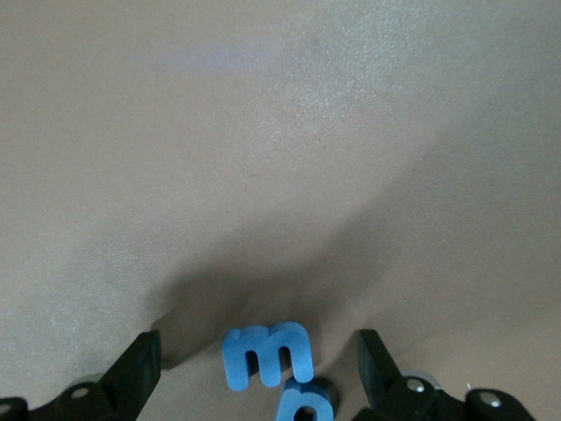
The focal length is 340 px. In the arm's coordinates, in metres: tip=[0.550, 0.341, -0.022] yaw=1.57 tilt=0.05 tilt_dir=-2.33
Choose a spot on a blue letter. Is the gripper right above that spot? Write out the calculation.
Blue letter: pixel (259, 339)
Where the gripper would land: (259, 335)
Error right in the image: about 0.002 m
Error up in the image: about 0.008 m
Image right, in the arm's axes = (cos(yaw), sin(yaw)) = (cos(1.57), sin(1.57)) = (0.001, 1.000)
Image up, in the arm's axes = (-sin(yaw), cos(yaw)) = (-1.000, 0.001)
Move = error right * image right + error up * image up = 0.002 * (0.001, 1.000) + 0.008 * (-1.000, 0.001) = (-0.008, 0.002) m
Target = tip + move = (0.550, 0.341) + (-0.008, 0.002) = (0.542, 0.343) m
Distance to move = sqrt((-0.008)^2 + 0.002^2) = 0.008 m
Lined up (within 0.02 m)? 0.008 < 0.02, so yes
